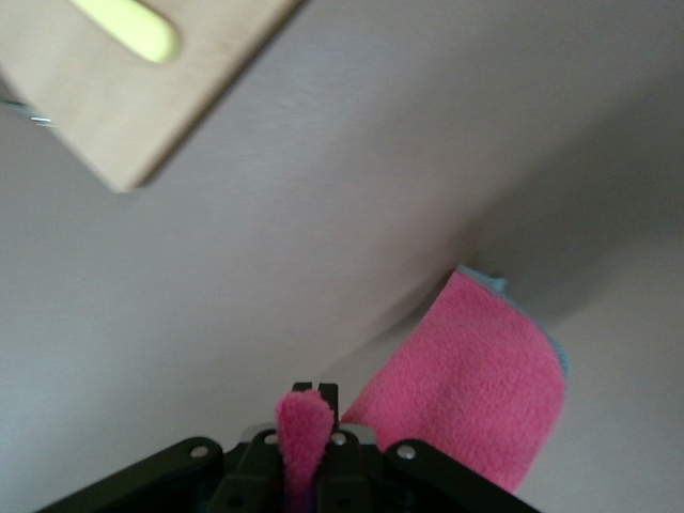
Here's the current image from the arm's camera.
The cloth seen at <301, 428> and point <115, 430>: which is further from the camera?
Point <115, 430>.

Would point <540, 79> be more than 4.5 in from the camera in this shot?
Yes.

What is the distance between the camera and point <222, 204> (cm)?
26.3 cm.

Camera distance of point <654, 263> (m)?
0.235 m.

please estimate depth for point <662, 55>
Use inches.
7.9 in.

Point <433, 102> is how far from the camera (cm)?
22.3 cm.

